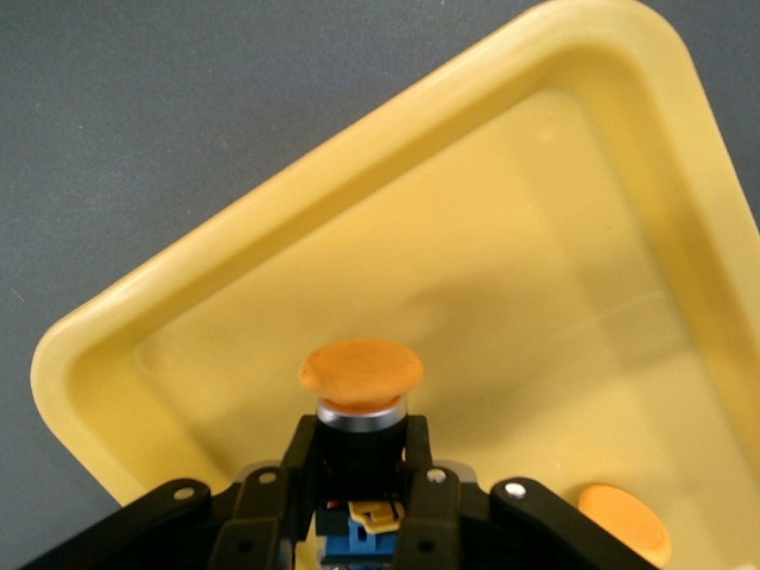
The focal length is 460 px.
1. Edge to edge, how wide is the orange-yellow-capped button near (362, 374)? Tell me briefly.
Maybe 3.9 centimetres.
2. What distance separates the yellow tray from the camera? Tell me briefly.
Close to 18.2 centimetres.
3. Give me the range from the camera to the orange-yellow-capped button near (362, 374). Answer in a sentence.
It's 14.2 centimetres away.
